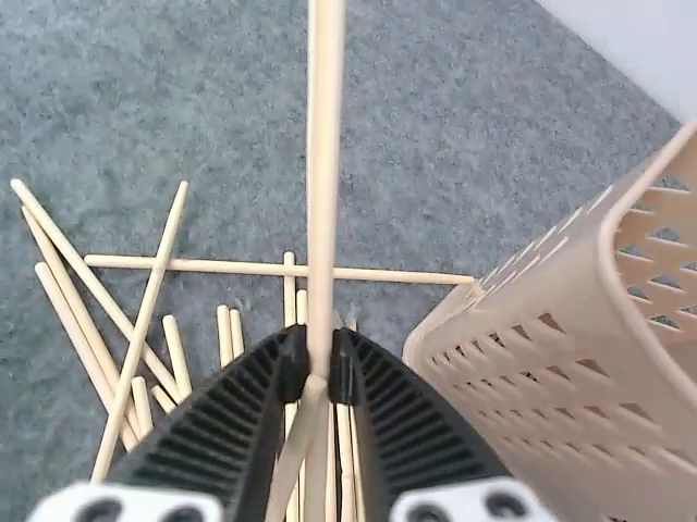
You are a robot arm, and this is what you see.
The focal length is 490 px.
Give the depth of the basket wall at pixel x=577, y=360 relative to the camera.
132 millimetres
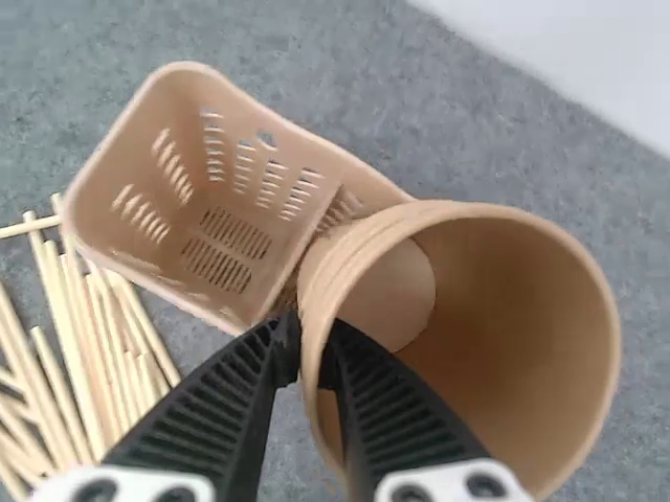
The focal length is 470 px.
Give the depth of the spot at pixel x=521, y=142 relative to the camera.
387 millimetres
